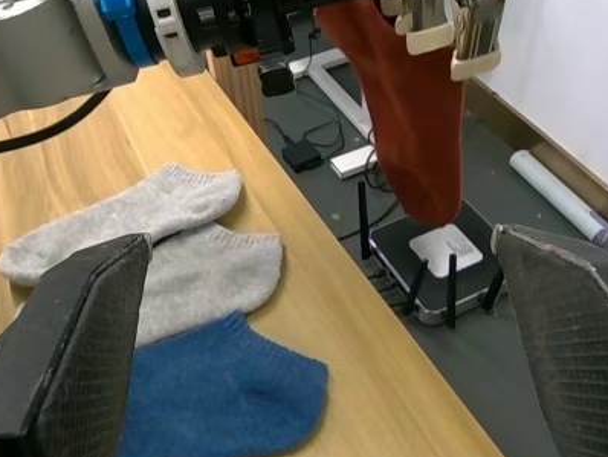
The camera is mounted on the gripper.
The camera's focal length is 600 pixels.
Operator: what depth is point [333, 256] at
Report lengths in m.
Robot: Depth: 0.413 m.
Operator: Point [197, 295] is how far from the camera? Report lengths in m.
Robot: Somewhere near 0.391 m.
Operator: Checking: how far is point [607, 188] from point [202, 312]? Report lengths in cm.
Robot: I'd say 102.9 cm.
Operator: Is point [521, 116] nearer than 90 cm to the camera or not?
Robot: No.
